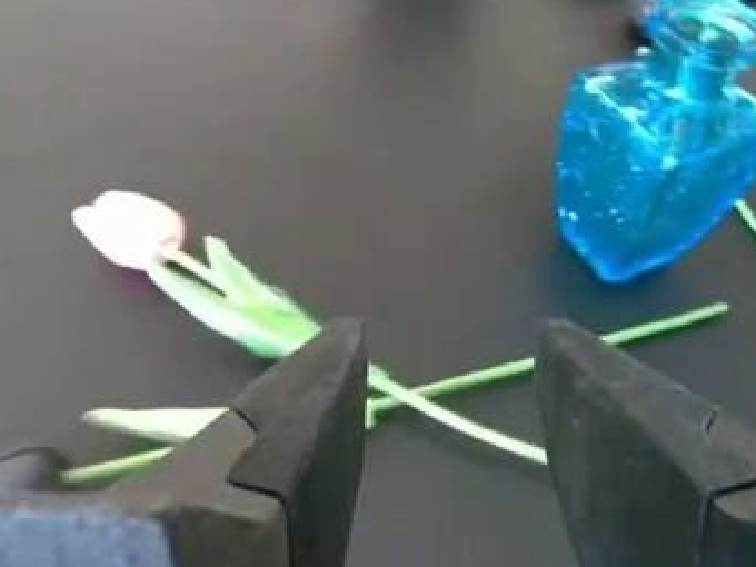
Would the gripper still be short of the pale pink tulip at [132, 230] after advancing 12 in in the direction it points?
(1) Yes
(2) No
2

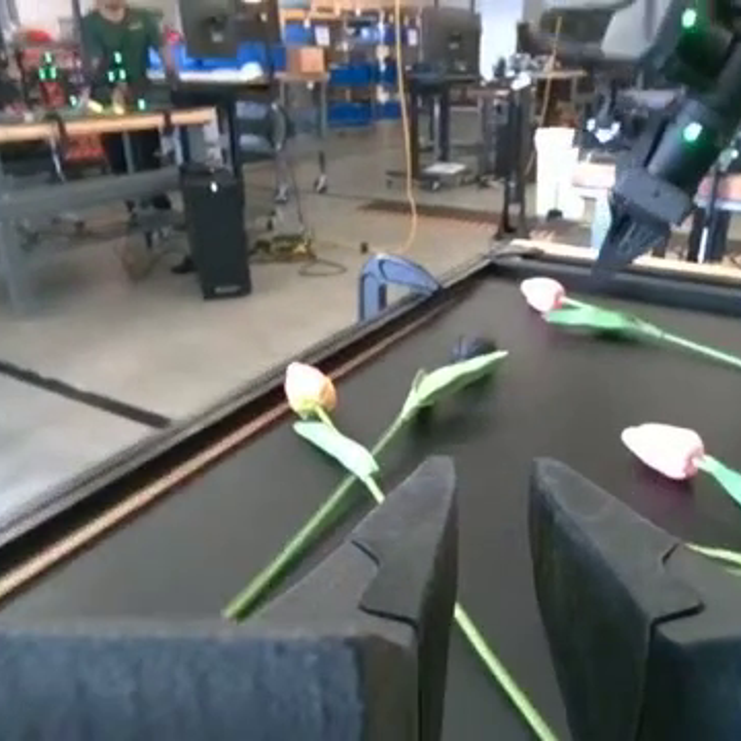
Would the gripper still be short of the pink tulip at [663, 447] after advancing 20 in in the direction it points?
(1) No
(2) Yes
1

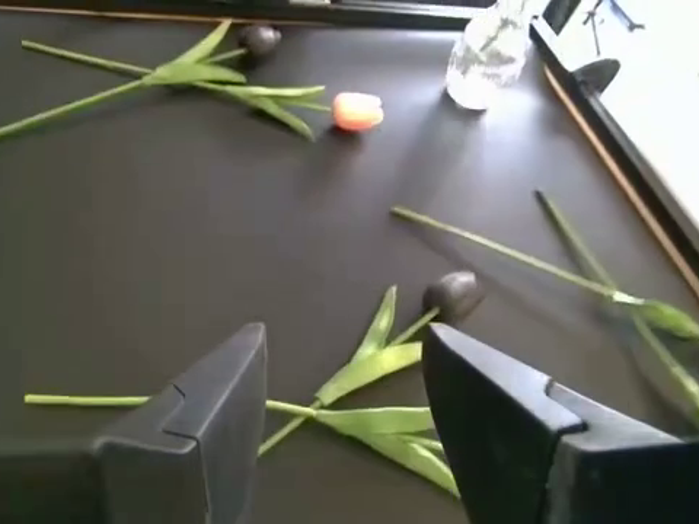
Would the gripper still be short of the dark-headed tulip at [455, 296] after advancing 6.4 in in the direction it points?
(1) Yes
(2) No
1

